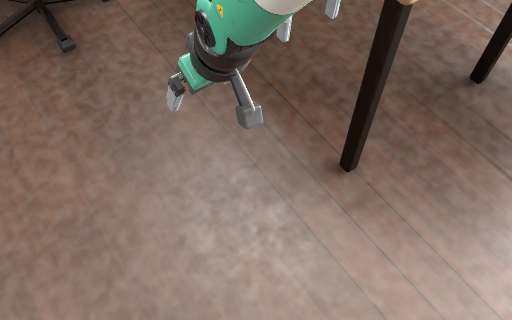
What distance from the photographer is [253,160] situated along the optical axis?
150.8 centimetres

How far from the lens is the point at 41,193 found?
1.451 metres

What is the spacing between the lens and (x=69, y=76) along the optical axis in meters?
1.728

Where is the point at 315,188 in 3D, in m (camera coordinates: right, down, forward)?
(0.196, 0.094, 1.446)

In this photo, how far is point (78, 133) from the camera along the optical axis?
5.182 ft

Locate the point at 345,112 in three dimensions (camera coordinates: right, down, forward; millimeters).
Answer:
(328, -174, 1613)

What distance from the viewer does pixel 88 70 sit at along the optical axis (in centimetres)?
174.3

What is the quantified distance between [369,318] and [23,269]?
102.1cm

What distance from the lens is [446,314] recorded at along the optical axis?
1.228 meters

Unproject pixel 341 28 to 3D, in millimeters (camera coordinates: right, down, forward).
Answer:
(360, -553, 1850)

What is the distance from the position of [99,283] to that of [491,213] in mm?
1222

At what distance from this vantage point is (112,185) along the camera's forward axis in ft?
4.802

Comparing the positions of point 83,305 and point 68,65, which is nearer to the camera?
point 83,305

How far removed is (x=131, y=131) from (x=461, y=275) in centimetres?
117.4

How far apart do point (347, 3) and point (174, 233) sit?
49.66 inches

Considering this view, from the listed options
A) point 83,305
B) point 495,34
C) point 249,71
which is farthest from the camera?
point 249,71

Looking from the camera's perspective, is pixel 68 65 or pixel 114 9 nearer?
pixel 68 65

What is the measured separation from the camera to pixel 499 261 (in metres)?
1.306

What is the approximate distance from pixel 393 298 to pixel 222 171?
660mm

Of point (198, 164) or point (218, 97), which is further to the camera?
point (218, 97)

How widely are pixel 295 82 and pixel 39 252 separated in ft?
3.474

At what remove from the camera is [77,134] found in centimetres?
157.7

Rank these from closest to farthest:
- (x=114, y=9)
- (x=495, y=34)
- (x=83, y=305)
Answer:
(x=83, y=305) → (x=495, y=34) → (x=114, y=9)
